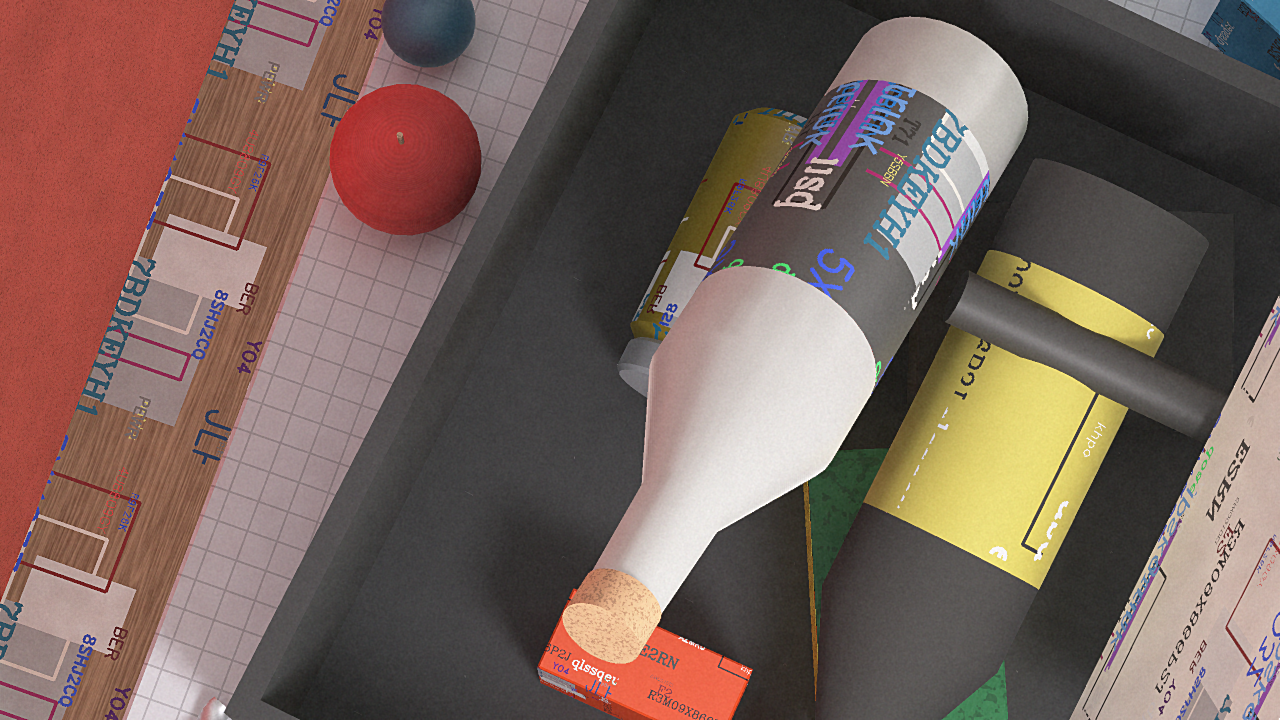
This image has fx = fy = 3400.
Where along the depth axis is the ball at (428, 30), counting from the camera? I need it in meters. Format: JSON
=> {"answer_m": 1.41}
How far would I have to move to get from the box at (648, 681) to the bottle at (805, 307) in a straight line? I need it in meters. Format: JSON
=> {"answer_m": 0.19}
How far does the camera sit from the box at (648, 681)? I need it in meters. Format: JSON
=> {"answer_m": 1.33}
